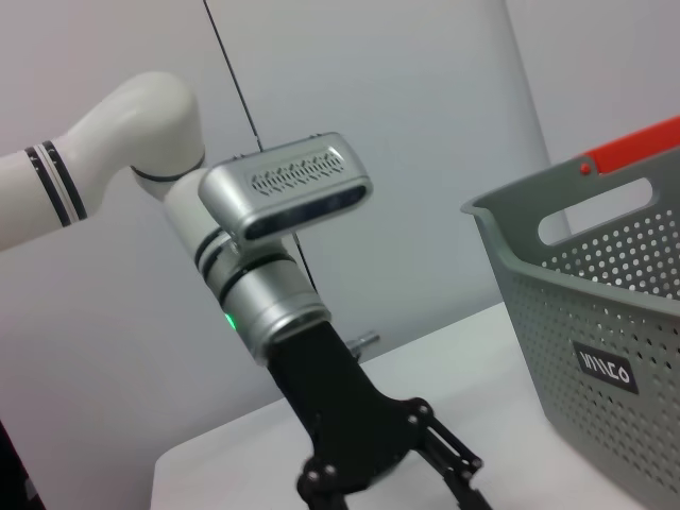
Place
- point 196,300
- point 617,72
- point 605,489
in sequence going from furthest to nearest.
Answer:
1. point 196,300
2. point 617,72
3. point 605,489

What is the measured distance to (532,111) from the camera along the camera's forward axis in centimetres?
84.3

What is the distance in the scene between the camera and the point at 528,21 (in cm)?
77.7

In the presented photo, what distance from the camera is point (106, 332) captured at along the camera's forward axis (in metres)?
0.78

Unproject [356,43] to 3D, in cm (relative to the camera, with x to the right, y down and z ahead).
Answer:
(1.2, -26.6, 80.1)

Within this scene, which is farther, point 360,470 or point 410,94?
point 410,94

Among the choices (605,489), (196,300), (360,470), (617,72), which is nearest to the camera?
(360,470)

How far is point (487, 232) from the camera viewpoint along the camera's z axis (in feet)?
1.50

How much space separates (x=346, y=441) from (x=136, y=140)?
271 millimetres

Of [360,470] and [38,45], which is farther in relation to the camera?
[38,45]

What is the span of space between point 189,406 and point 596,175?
0.55 meters

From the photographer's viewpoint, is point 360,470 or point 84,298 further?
point 84,298

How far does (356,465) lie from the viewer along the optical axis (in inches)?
14.35

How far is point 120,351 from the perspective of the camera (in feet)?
2.58

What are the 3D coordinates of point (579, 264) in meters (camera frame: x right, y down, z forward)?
(0.200, 0.005, 0.555)

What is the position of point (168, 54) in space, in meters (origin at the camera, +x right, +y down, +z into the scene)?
(-0.211, -0.241, 0.769)

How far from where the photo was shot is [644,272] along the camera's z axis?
0.56 metres

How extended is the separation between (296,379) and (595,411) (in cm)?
18.9

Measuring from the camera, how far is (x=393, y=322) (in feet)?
2.87

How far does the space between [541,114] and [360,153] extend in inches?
9.19

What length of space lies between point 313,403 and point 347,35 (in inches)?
21.62

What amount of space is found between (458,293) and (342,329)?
0.545 ft

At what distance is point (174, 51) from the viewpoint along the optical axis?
77.0 centimetres
